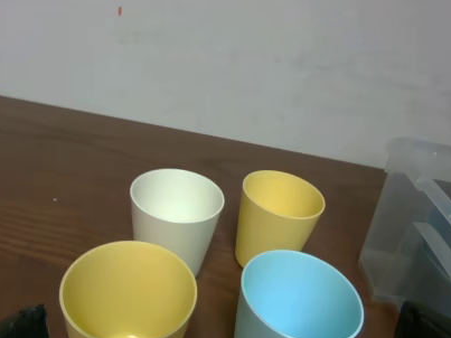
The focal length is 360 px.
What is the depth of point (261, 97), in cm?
55.6
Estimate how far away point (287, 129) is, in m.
0.58
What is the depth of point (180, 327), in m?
0.19
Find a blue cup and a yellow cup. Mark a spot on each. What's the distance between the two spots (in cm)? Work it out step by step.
Blue cup: pixel (300, 310), depth ≈ 27.1 cm
Yellow cup: pixel (283, 202), depth ≈ 35.8 cm
Difference across the image ≈ 7.9 cm
Depth difference = 35.8 - 27.1 = 8.7 cm
Straight-line distance = √(difference across the image² + depth difference²) = √(7.9² + 8.7²) = 11.8 cm
